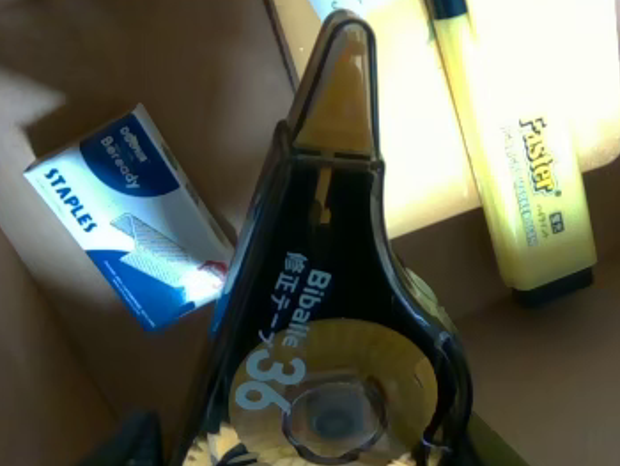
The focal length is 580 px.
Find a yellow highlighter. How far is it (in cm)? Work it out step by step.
Position in the image: (514, 126)
Opposite edges: (459, 117), (553, 91)
Size in pixels = sqrt((553 - 459)^2 + (117 - 91)^2) = 98 px
True size ≈ 2.1 cm
Distance = focal length * true size / size in pixels = 580 * 2.1 / 98 = 12.4 cm
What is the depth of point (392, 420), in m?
0.076
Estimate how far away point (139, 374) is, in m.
0.172
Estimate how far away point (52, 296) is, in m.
0.159
